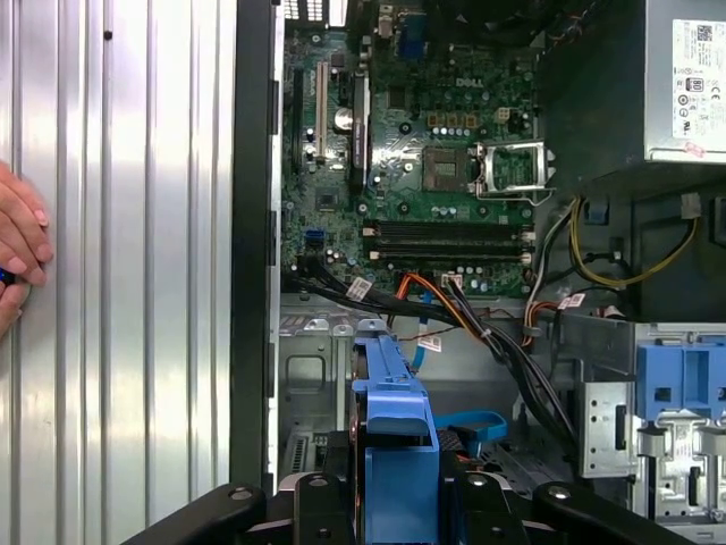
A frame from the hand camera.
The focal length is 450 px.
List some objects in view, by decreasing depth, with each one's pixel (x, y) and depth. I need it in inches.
- green motherboard: [381, 170], 16.6 in
- black cable bundle: [541, 399], 12.9 in
- metal power supply: [634, 105], 11.8 in
- blue drive bracket: [692, 378], 11.1 in
- blue drive bracket: [483, 426], 10.2 in
- blue drive bracket: [402, 450], 5.0 in

